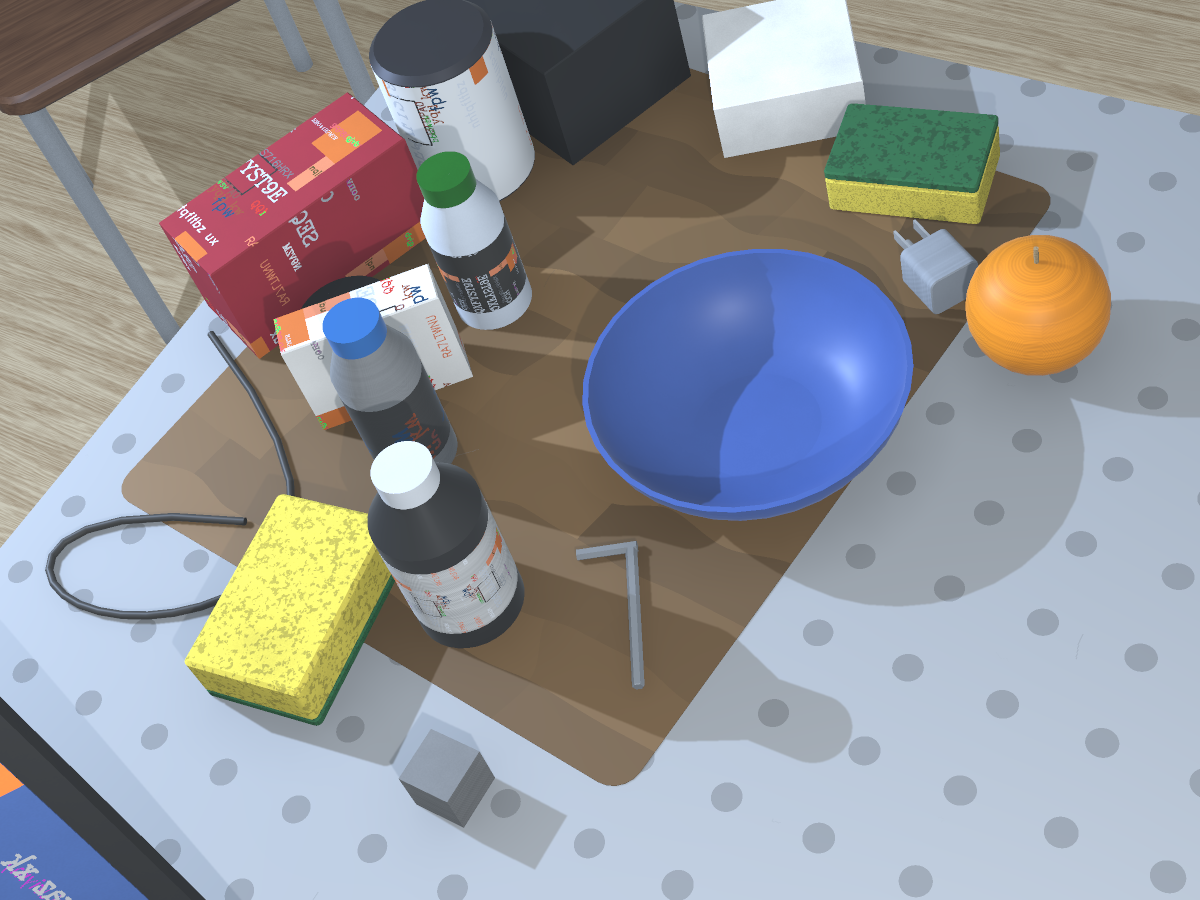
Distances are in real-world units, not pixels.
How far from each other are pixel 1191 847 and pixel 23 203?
7.491 feet

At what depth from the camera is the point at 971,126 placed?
997 millimetres

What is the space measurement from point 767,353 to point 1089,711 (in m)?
0.267

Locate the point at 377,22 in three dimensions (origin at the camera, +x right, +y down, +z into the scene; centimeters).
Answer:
(-34.4, -66.2, 275.0)

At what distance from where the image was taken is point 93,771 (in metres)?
0.909

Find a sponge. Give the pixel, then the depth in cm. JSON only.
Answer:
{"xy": [294, 612], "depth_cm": 89.7}

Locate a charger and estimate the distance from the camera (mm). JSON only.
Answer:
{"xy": [936, 268], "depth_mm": 949}

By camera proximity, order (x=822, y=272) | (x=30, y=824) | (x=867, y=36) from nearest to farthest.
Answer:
1. (x=30, y=824)
2. (x=822, y=272)
3. (x=867, y=36)

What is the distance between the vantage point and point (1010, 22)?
2.450m

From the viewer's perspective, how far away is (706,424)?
3.116 ft

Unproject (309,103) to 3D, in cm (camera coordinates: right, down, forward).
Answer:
(-43.7, -52.1, 267.1)

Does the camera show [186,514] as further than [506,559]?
Yes

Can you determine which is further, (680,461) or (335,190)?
(335,190)

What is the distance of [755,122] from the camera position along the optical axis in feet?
3.435

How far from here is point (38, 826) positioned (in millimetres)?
485

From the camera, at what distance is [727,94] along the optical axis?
1.042 m

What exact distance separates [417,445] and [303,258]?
24.3 centimetres

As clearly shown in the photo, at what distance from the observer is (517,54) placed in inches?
41.30

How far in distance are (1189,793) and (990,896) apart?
99 millimetres
